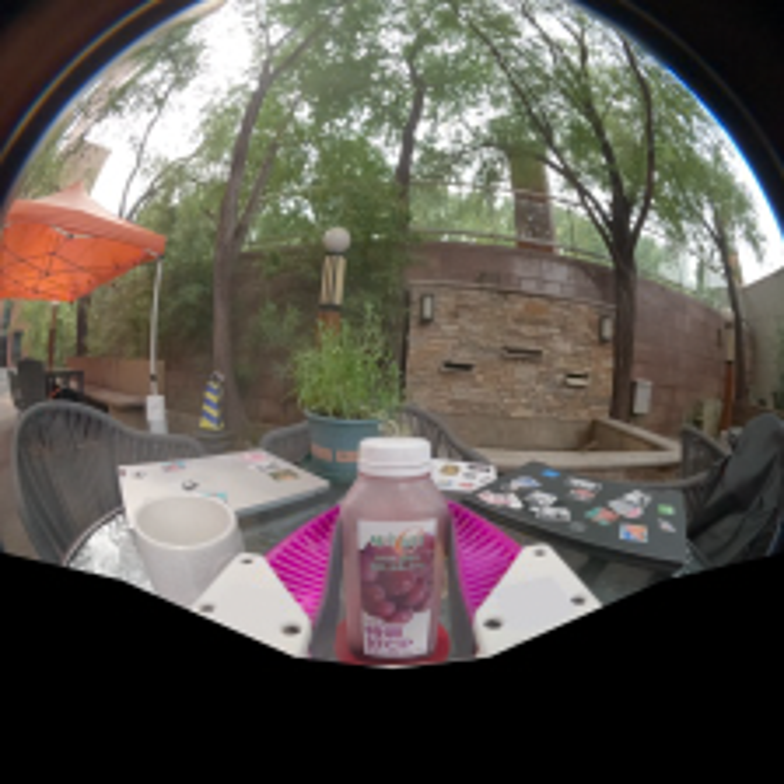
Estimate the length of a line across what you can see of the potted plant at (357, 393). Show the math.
Real size ≈ 17.3 cm
Edges: (303, 407), (398, 383)
Apparent size = √((398 − 303)² + (407 − 383)²) = 98 px
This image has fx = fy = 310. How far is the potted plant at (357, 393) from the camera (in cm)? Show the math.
Distance from the camera = focal length × real size / apparent size = 310 × 17.3 / 98 = 54.7 cm
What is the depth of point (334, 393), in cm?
50.4
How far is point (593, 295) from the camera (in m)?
2.903
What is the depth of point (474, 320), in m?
3.030
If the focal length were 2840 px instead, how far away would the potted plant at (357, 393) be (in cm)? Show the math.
Distance from the camera = focal length × real size / apparent size = 2840 × 17.3 / 98 = 501.3 cm
